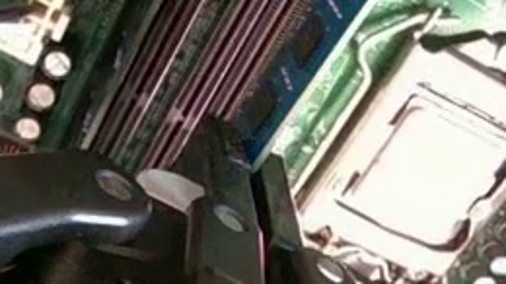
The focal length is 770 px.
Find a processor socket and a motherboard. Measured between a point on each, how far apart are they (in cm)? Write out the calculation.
Processor socket: at (450, 135), depth ≈ 18.9 cm
Motherboard: at (497, 8), depth ≈ 17.8 cm
Gap across the image ≈ 2.9 cm
Depth gap = 18.9 - 17.8 = 1.1 cm
Total distance = √(gap across the image² + depth gap²) = √(2.9² + 1.1²) = 3.1 cm
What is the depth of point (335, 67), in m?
0.18
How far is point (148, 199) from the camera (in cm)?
12.1
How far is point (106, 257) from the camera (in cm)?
11.2
